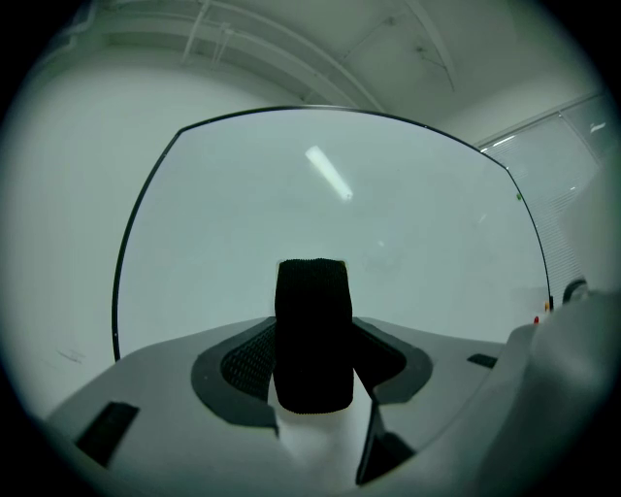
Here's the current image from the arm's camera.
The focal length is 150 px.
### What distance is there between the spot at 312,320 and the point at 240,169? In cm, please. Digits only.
20.6

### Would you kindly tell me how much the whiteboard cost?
Sorry, the photo can't show its price.

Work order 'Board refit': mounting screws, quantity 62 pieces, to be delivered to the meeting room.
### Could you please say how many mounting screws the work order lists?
62 pieces.

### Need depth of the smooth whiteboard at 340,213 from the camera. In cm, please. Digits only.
16.0

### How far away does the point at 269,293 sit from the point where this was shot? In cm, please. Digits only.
13.0

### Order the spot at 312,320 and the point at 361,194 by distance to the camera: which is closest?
spot at 312,320

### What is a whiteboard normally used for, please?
Writing and drawing with erasable markers.

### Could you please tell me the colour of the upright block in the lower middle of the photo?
It is black.

